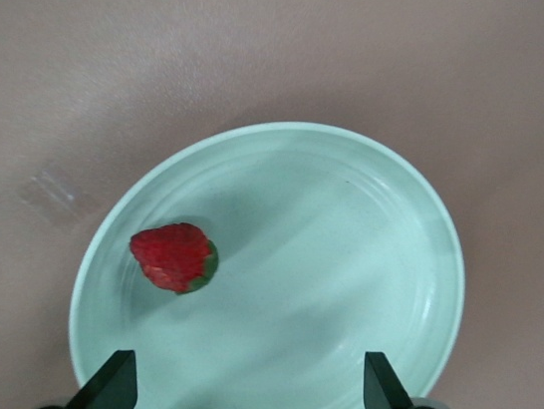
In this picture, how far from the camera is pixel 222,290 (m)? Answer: 0.205 meters
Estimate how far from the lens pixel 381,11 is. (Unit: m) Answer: 0.199 meters
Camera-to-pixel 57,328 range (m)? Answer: 0.195 meters
